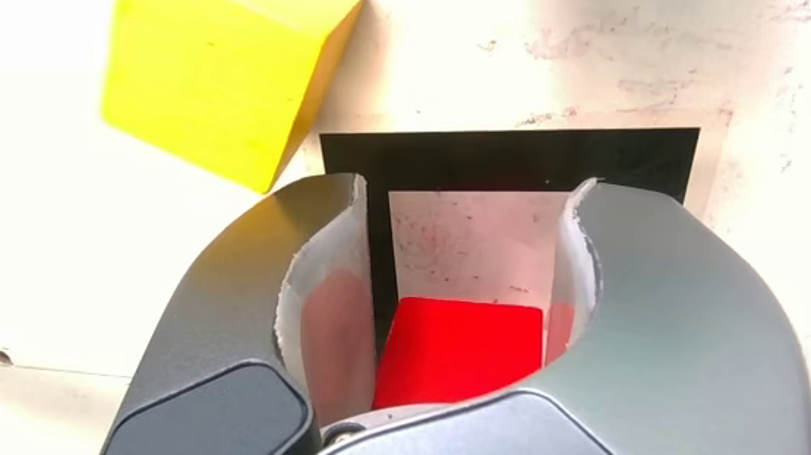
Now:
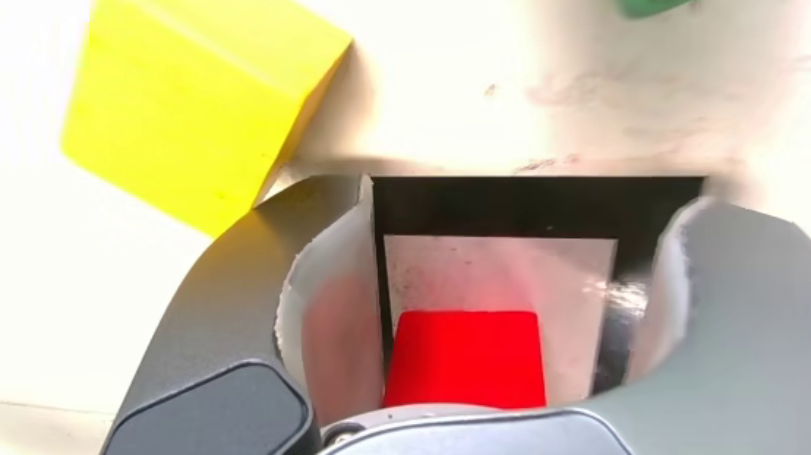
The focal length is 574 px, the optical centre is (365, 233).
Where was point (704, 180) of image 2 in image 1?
[699, 132]
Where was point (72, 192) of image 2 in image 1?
[87, 154]
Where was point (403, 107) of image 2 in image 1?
[406, 63]
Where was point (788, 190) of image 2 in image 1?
[778, 141]
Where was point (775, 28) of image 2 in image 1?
out of view
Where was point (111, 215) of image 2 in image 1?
[125, 176]
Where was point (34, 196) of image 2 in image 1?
[50, 159]
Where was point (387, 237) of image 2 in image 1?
[391, 193]
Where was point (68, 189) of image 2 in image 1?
[83, 151]
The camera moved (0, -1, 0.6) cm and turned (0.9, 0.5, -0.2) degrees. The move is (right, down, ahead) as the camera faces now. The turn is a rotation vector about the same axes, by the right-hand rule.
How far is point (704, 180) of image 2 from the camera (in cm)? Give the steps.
In image 1: (699, 132)
Lens distortion: small
Without the rotation = (699, 132) rotated by (-0.9, -0.5, 0.2) degrees = (692, 143)
Shift in y = 143 - 180 = -37 px
Pixels from centre = 143 - 233 = -90 px
Depth = (focal length * move down - pixels from centre * move ahead) / shift = (574 * (-1) - (-90) * 0.6) / (-37) = (-574 - (-54)) / (-37) = -520 / (-37) = 14.1 cm
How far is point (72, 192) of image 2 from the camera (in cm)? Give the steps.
In image 1: (87, 154)
Lens distortion: small
Without the rotation = (87, 154) rotated by (-0.9, -0.5, 0.2) degrees = (82, 162)
Shift in y = 162 - 192 = -30 px
Pixels from centre = 162 - 233 = -71 px
Depth = (focal length * move down - pixels from centre * move ahead) / shift = (574 * (-1) - (-71) * 0.6) / (-30) = (-574 - (-42.6)) / (-30) = -531.4 / (-30) = 17.7 cm
